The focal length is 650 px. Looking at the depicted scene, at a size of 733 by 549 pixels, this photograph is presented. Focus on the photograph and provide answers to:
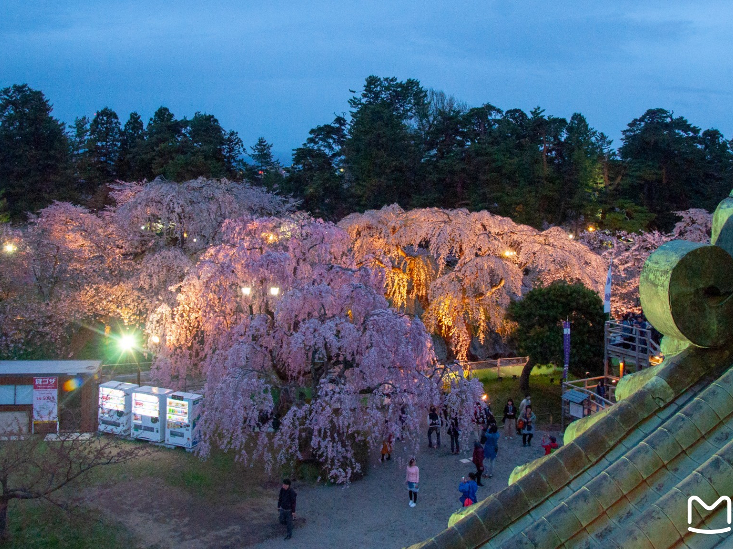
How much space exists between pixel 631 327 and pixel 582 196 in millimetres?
21733

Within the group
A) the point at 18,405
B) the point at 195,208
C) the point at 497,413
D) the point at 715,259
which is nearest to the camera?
the point at 715,259

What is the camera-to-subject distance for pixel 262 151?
57.4m

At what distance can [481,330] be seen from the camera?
23487 mm

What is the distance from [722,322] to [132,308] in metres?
23.2

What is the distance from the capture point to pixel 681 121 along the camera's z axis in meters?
46.1

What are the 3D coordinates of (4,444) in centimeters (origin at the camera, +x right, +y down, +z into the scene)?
(-916, 431, 1660)

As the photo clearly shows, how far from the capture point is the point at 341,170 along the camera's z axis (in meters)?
43.9

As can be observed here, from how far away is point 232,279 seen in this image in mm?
17308

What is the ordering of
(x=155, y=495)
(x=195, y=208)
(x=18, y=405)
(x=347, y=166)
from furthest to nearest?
(x=347, y=166), (x=195, y=208), (x=18, y=405), (x=155, y=495)

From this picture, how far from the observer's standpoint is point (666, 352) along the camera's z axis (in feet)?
15.2

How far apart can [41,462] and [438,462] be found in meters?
9.42

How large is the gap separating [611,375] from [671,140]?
2662cm

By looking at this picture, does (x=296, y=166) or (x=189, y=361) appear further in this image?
(x=296, y=166)

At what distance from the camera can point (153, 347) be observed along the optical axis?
20.1 meters

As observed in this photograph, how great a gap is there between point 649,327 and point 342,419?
10.5m

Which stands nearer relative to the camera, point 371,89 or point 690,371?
point 690,371

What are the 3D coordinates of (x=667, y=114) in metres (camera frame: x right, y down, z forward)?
(22.71, -12.12, 48.11)

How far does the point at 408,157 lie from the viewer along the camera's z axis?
127 ft

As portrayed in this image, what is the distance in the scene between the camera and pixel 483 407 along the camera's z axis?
16564 millimetres

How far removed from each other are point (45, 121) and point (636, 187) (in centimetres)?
4071

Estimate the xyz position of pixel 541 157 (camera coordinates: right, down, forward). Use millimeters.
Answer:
(10999, -7376, 40181)

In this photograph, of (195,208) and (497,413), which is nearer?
(497,413)
